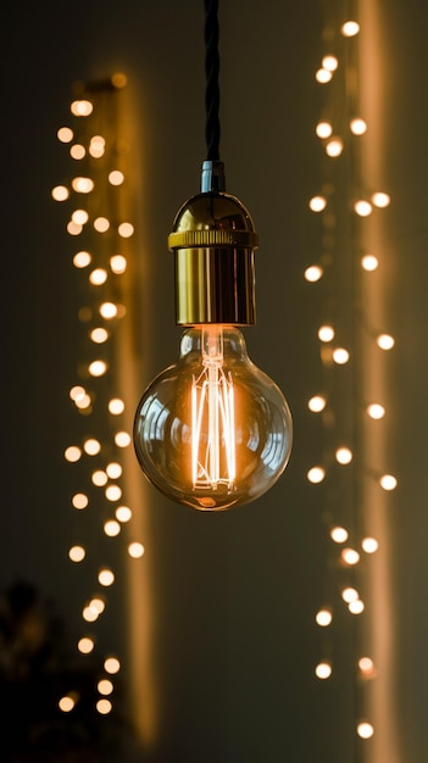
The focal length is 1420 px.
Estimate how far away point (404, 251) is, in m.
1.103
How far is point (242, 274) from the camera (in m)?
0.718
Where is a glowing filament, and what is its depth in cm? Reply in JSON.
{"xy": [212, 418], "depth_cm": 72.2}
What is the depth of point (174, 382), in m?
0.731
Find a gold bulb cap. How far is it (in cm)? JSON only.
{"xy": [214, 261], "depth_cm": 70.9}
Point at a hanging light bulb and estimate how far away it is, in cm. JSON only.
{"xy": [215, 371], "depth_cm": 73.8}
